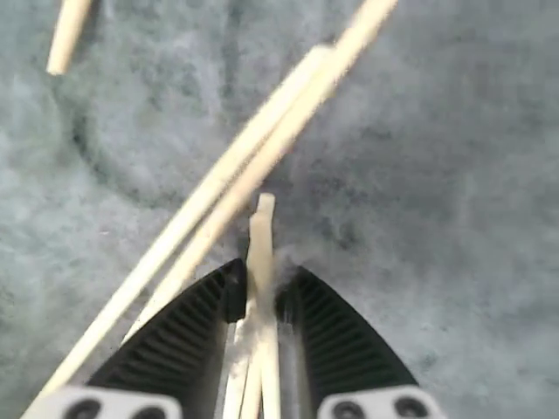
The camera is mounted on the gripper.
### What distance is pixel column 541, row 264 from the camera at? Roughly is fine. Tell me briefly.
Around 12 cm.

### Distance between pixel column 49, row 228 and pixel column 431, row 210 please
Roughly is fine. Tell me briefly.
Roughly 12 cm in a straight line.

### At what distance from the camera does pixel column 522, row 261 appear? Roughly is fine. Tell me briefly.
Somewhere near 12 cm.

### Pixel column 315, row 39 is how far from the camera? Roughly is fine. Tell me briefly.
11 cm or so.

